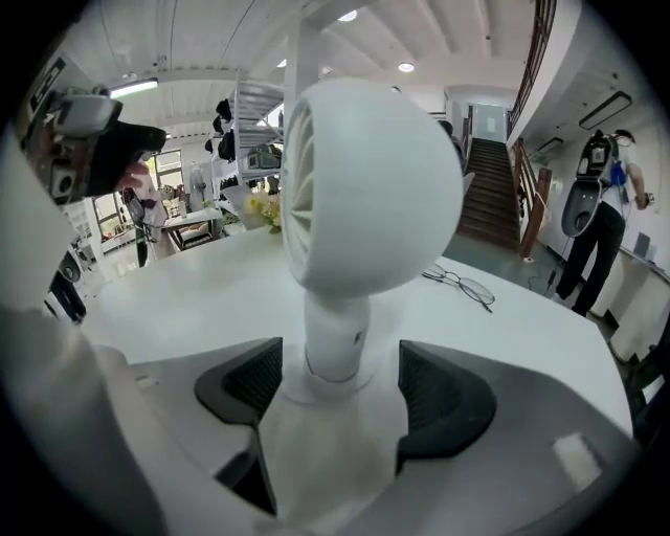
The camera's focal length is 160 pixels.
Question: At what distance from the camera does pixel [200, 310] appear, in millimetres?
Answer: 148

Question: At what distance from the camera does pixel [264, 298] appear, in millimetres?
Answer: 173

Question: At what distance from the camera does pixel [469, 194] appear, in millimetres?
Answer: 2460

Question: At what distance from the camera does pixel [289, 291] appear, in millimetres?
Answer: 187

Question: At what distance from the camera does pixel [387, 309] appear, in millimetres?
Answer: 161

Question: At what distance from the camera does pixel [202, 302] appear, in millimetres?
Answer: 160

